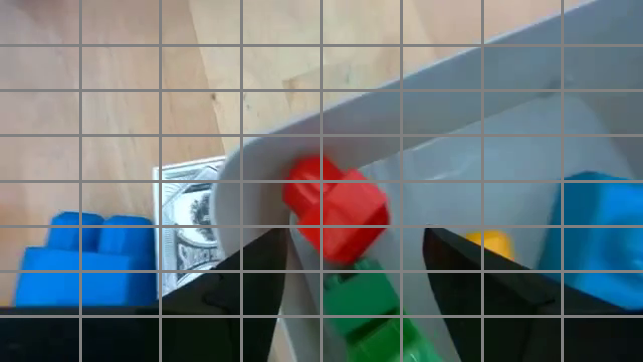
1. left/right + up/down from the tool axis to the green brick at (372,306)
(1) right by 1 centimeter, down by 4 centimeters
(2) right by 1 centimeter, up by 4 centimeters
(1) right by 1 centimeter, down by 4 centimeters
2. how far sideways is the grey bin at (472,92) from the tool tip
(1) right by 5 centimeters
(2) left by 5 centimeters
(1) right by 5 centimeters
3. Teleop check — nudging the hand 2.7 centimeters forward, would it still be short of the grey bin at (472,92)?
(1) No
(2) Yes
(2) Yes
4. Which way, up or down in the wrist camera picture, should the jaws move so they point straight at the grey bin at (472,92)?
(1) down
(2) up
(2) up
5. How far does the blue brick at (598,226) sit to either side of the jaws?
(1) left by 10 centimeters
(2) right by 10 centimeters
(2) right by 10 centimeters
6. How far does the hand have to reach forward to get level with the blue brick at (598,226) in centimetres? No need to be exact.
2 centimeters
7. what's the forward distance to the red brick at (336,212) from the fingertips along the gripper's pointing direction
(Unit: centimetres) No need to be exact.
1 centimeter
